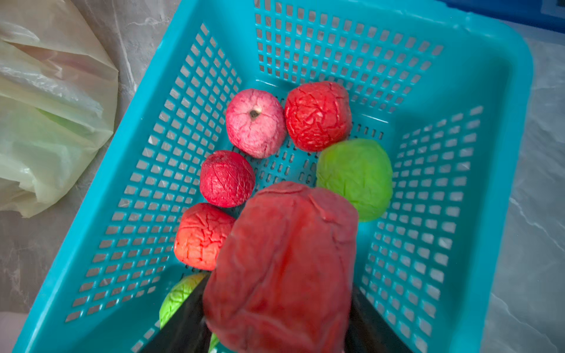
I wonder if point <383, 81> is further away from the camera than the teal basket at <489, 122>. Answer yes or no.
yes
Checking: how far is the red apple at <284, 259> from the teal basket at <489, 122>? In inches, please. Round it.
7 inches
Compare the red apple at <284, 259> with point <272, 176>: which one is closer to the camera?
the red apple at <284, 259>
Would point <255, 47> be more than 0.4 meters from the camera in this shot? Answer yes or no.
no
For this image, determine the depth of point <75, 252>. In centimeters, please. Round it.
14 centimeters
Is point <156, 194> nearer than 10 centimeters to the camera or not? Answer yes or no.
no
